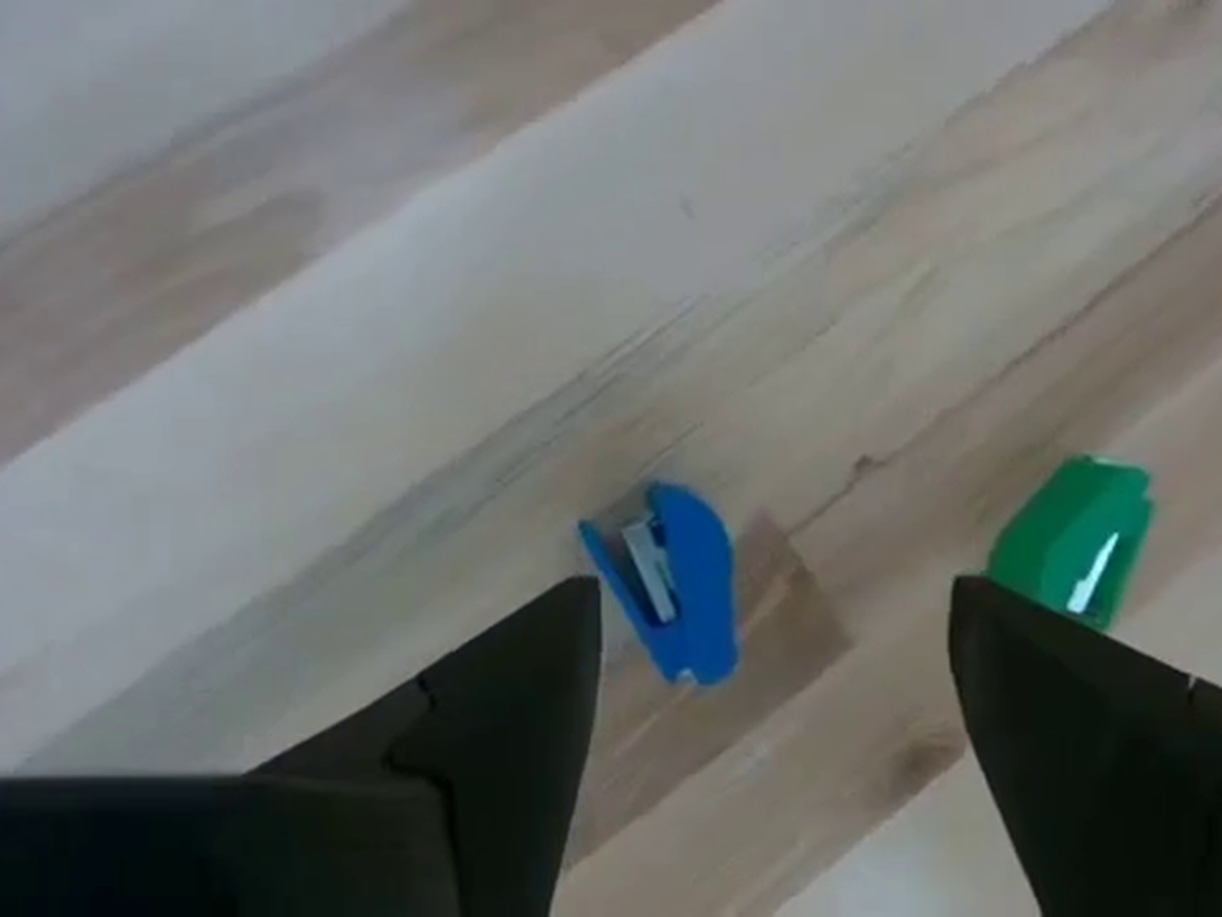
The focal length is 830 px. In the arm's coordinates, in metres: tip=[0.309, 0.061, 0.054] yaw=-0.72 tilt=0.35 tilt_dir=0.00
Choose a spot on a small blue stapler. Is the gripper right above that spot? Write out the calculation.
Small blue stapler: at (668, 564)
Where the gripper would land: (691, 537)
Offset right in the picture ≈ -0.004 m
Offset up in the picture ≈ -0.006 m
Picture right, in the arm's axes = (cos(yaw), sin(yaw)) = (cos(-0.72), sin(-0.72)) = (0.752, -0.659)
Picture up, in the arm's axes = (-sin(yaw), cos(yaw)) = (0.659, 0.752)
Move = offset right × picture right + offset up × picture up = -0.004 × (0.752, -0.659) + (-0.006) × (0.659, 0.752) = (-0.007, -0.002) m
Goal = tip + move = (0.309, 0.061) + (-0.007, -0.002) = (0.302, 0.059) m
Length of the move = √((-0.007)² + (-0.002)²) = 0.007 m
Lined up (within 0.02 m)? 0.007 < 0.02, so yes
